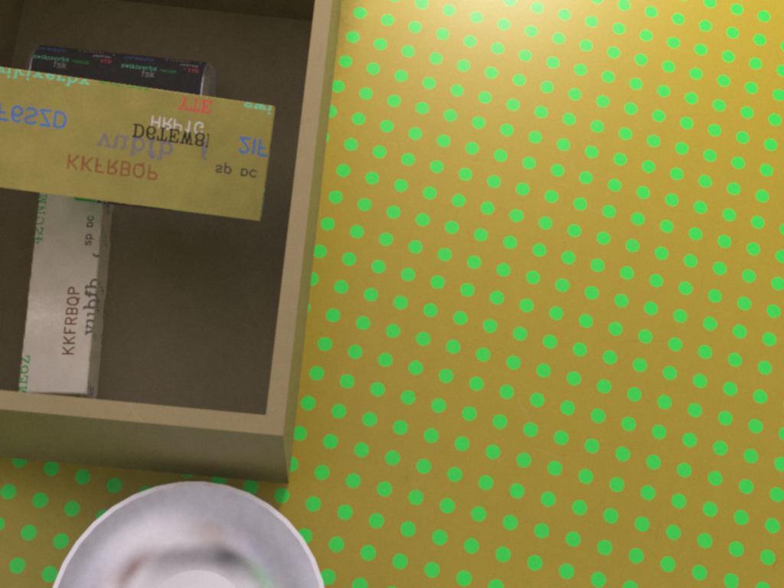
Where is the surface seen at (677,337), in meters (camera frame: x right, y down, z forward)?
(0.214, 0.032, 0.894)

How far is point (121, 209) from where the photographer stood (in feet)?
2.937

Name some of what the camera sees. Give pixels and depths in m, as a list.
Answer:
- box (66, 298): 0.831 m

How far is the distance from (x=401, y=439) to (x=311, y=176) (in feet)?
0.732

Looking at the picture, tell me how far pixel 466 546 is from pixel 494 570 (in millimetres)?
25

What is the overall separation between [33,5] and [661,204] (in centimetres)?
51.8

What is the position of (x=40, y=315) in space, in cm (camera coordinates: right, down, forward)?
(-24.3, 1.5, 82.6)

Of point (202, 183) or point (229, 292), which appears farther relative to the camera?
point (229, 292)

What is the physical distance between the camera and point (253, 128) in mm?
748

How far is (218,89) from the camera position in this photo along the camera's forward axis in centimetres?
93.1

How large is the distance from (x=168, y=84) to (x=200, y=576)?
1.152ft

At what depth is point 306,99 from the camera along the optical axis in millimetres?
748

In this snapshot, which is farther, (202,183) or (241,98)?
(241,98)

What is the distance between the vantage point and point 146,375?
857 mm

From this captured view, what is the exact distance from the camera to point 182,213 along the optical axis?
89.7cm

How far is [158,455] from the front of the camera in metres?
0.778

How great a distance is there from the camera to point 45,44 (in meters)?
0.934
